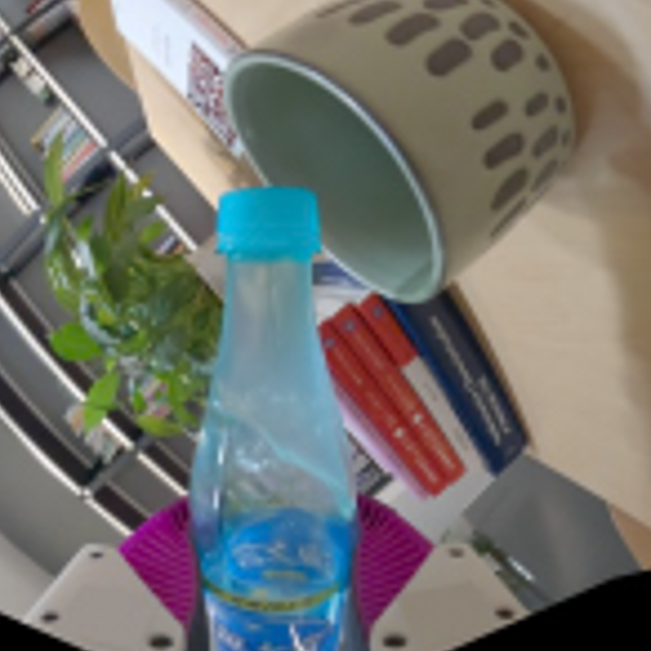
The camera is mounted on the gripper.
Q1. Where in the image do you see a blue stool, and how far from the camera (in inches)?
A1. I don't see a blue stool.

Q2. what is distance between the cup at pixel 425,118 and the spot at 118,474
A2. It's about 89 inches.

Q3. Give the 3D distance separating the spot at 465,64 and the spot at 158,452.
A3. I'd say 81 inches.

